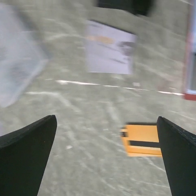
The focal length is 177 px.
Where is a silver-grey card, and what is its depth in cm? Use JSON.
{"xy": [110, 47], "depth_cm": 29.9}
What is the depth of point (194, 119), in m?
0.293
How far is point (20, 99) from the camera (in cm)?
46.1
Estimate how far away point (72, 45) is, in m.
0.334
